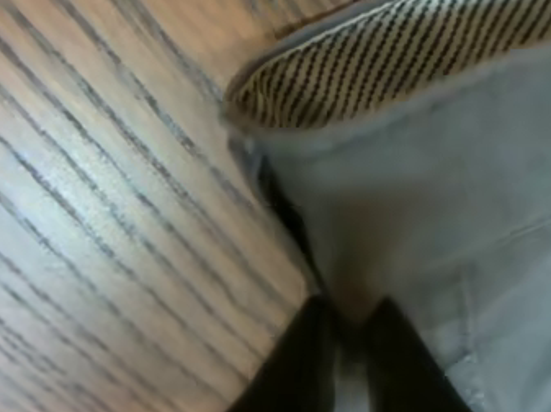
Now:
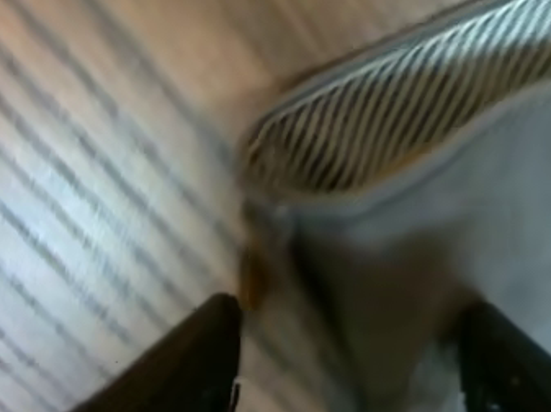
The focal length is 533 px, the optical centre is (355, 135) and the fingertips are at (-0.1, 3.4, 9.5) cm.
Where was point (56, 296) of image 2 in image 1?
[67, 236]
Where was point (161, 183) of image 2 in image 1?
[162, 130]
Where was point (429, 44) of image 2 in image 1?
out of view
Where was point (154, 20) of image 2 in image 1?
out of view
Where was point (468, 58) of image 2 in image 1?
[450, 9]
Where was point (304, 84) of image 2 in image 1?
[292, 35]
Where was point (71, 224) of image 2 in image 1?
[79, 170]
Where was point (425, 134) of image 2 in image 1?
[408, 83]
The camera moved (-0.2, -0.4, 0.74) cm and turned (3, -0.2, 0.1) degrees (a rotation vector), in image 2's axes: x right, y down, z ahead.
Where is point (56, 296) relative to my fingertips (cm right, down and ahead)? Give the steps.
Same point in image 1: (67, 236)
Lens distortion: small
Corrected for the turn = (67, 236) rotated by (-3, 0.2, -0.1) degrees = (66, 266)
Shift in y = 266 - 296 = -30 px
Pixels from centre = 266 - 135 = 131 px
Depth = (focal length * move down - pixels from centre * move ahead) / shift = (533 * (-0.4) - 131 * 0.74) / (-30) = (-213.2 - 96.94) / (-30) = -310.14 / (-30) = 10.3 cm
Right of the camera = (x - centre x) * depth / focal length = (56 - 355) * 10.3 / 533 = -5.8 cm
Down from the camera = (y - centre y) * depth / focal length = (296 - 135) * 10.3 / 533 = 3.1 cm
Offset = (right, down, depth) - fingertips = (-5.8, 3.1, 10.3) - (-0.1, 3.4, 9.5) = (-5.7, -0.3, 0.8) cm
Between the fingers? no
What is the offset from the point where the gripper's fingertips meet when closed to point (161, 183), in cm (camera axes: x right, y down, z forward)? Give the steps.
Same point in image 1: (162, 130)
Lens distortion: small
Corrected for the turn = (162, 130) rotated by (-3, 0.2, -0.1) degrees = (164, 158)
Shift in y = 158 - 183 = -25 px
Pixels from centre = 158 - 135 = 23 px
Depth = (focal length * move down - pixels from centre * move ahead) / shift = (533 * (-0.4) - 23 * 0.74) / (-25) = (-213.2 - 17.02) / (-25) = -230.22 / (-25) = 9.2 cm
Right of the camera = (x - centre x) * depth / focal length = (161 - 355) * 9.2 / 533 = -3.3 cm
Down from the camera = (y - centre y) * depth / focal length = (183 - 135) * 9.2 / 533 = 0.8 cm
Offset = (right, down, depth) - fingertips = (-3.3, 0.8, 9.2) - (-0.1, 3.4, 9.5) = (-3.2, -2.6, -0.3) cm
Between the fingers? no
